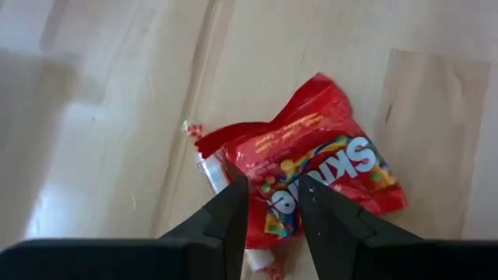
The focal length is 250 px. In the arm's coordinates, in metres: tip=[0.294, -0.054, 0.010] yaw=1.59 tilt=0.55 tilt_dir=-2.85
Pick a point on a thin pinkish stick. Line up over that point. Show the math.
Thin pinkish stick: at (214, 171)
Where the gripper would land: (274, 186)
Gap right in the image ~ -0.029 m
Gap up in the image ~ 0.007 m
Image right, in the arm's axes = (cos(yaw), sin(yaw)) = (cos(1.59), sin(1.59)) = (-0.019, 1.000)
Image up, in the arm's axes = (-sin(yaw), cos(yaw)) = (-1.000, -0.019)
Move = gap right * image right + gap up * image up = -0.029 * (-0.019, 1.000) + 0.007 * (-1.000, -0.019) = (-0.006, -0.029) m
Goal = tip + move = (0.294, -0.054) + (-0.006, -0.029) = (0.288, -0.083) m
Distance to move = sqrt((-0.006)**2 + (-0.029)**2) = 0.030 m
Lined up to begin with (within 0.02 m)? 0.030 >= 0.02, so no
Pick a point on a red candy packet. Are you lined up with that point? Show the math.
Red candy packet: at (327, 175)
Where the gripper would land: (274, 186)
Gap right in the image ~ 0.022 m
Gap up in the image ~ 0.004 m
Image right, in the arm's axes = (cos(yaw), sin(yaw)) = (cos(1.59), sin(1.59)) = (-0.019, 1.000)
Image up, in the arm's axes = (-sin(yaw), cos(yaw)) = (-1.000, -0.019)
Move = gap right * image right + gap up * image up = 0.022 * (-0.019, 1.000) + 0.004 * (-1.000, -0.019) = (-0.004, 0.022) m
Goal = tip + move = (0.294, -0.054) + (-0.004, 0.022) = (0.290, -0.032) m
Distance to move = sqrt((-0.004)**2 + 0.022**2) = 0.022 m
Lined up (within 0.02 m)? 0.022 >= 0.02, so no
